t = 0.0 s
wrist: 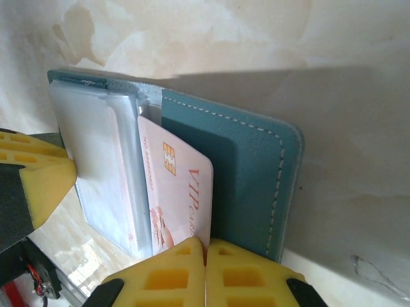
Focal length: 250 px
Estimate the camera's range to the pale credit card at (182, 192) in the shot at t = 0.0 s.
3.8 inches.

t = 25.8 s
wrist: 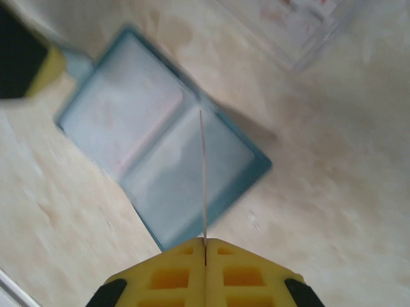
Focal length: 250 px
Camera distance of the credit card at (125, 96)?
7.5 inches.

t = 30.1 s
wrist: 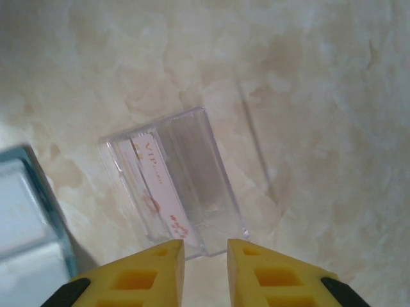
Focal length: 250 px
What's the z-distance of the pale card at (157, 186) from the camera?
7.3 inches.

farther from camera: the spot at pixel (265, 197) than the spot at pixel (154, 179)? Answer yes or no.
Yes.

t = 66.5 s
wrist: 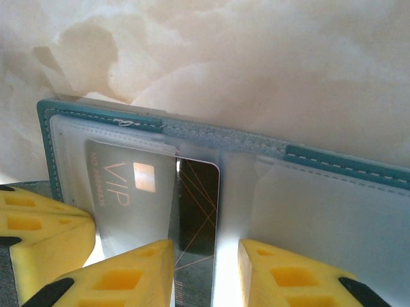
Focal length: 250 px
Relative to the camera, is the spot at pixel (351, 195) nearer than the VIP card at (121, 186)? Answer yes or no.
Yes.

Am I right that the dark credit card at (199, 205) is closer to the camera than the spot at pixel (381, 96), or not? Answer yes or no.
No.

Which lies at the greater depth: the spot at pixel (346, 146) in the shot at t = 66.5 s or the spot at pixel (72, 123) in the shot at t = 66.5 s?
The spot at pixel (72, 123) in the shot at t = 66.5 s.

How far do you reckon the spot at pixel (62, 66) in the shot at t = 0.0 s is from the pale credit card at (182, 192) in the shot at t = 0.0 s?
4.4 inches.

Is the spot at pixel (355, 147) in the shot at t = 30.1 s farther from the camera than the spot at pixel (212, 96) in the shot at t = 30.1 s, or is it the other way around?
The spot at pixel (355, 147) in the shot at t = 30.1 s.

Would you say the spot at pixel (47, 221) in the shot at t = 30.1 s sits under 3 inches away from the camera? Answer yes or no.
No.

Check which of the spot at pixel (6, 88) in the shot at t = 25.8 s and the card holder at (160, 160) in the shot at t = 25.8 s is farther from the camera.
The card holder at (160, 160) in the shot at t = 25.8 s.

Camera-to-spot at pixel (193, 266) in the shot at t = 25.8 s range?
2.8 inches.

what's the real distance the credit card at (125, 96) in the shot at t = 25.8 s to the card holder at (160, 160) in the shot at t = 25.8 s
2.2 inches.

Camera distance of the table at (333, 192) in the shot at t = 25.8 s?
7.6 inches.

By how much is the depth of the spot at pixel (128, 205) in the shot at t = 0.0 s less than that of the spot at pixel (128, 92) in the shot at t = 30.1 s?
3.0 inches.

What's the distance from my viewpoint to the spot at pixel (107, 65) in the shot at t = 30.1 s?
7.9 inches.

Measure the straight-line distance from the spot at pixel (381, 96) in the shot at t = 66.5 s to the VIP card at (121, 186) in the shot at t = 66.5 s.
3.6 inches.

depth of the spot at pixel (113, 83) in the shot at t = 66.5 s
3.6 inches.

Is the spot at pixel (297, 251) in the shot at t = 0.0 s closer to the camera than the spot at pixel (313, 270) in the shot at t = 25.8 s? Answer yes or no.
Yes.

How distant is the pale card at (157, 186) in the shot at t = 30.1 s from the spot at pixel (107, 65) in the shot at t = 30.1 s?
4.1 inches.

